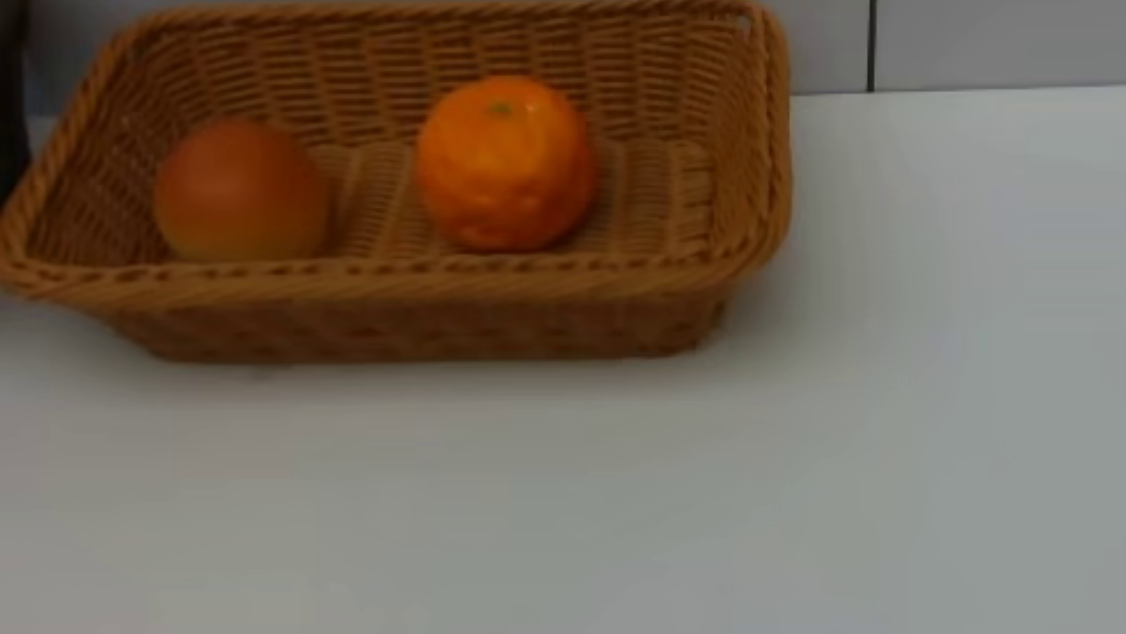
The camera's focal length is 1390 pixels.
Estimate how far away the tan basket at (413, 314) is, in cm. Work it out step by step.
Actual size ≈ 28.9 cm
Edges: (19, 192), (790, 172)
Size in the image = √((790 - 19)² + (192 - 172)²) = 771 px
Distance from the camera = focal length × actual size / size in the image = 1390 × 28.9 / 771 = 52.1 cm
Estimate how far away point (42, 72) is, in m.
0.655
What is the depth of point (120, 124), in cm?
58.1
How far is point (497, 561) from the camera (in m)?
0.482
